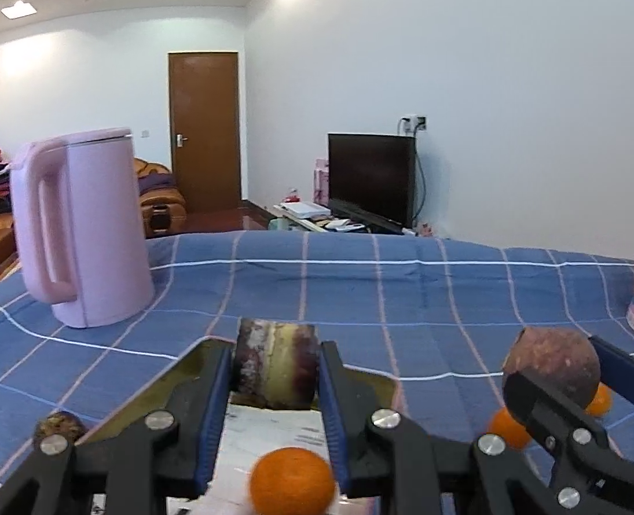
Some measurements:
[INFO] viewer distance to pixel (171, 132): 3.8 m
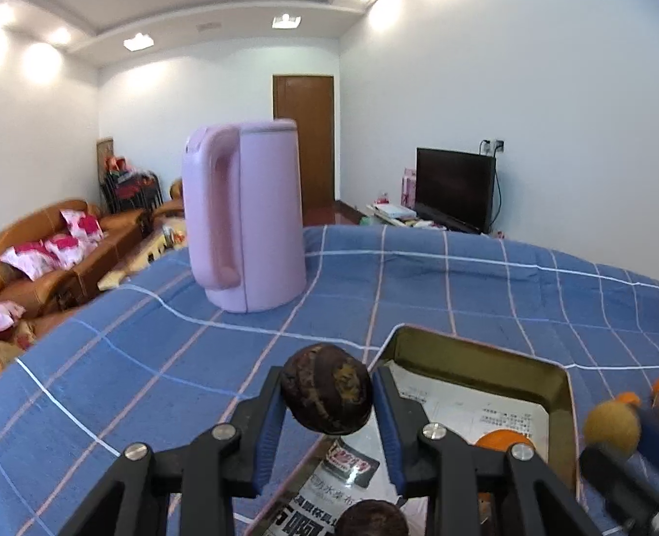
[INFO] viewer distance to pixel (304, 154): 4.1 m
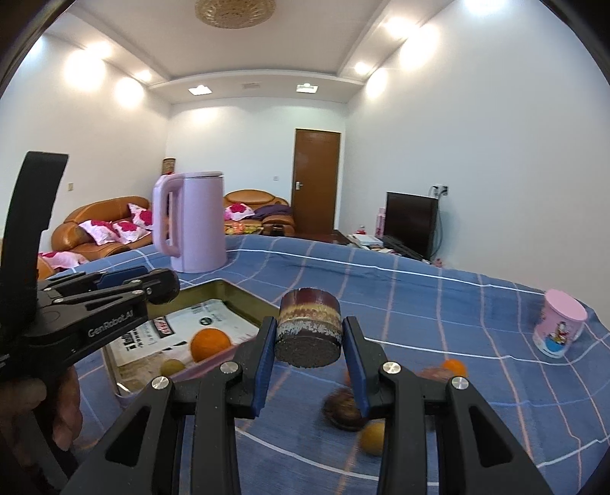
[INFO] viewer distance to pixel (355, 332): 0.1 m
